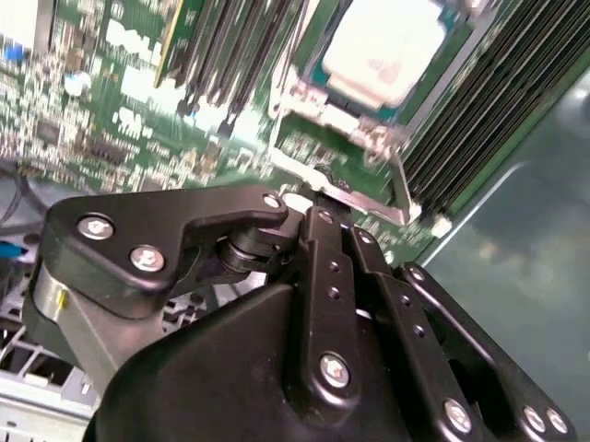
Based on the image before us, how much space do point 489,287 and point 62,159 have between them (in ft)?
0.754

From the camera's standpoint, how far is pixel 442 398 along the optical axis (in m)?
0.066

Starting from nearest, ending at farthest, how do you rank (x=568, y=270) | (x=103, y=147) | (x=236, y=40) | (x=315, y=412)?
(x=315, y=412), (x=568, y=270), (x=236, y=40), (x=103, y=147)

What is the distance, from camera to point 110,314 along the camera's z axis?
0.069 meters

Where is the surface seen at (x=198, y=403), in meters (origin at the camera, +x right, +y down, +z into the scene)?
(-0.014, 0.027, 0.054)

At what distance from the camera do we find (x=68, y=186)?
0.681 feet

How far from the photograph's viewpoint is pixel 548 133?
0.577 feet

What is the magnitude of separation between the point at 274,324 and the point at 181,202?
39 mm

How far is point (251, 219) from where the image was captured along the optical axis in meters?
0.104

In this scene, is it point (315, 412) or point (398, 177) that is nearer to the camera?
point (315, 412)

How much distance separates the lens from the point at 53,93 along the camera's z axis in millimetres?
179

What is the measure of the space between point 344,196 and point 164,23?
0.365 ft

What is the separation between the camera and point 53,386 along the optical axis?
184 mm

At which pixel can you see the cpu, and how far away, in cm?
[383, 51], 15.9 cm

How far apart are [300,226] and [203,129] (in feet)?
0.318

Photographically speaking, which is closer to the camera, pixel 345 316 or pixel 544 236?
pixel 345 316

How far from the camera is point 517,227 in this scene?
17.1 cm

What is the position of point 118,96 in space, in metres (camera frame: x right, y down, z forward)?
(-0.086, -0.061, 0.179)
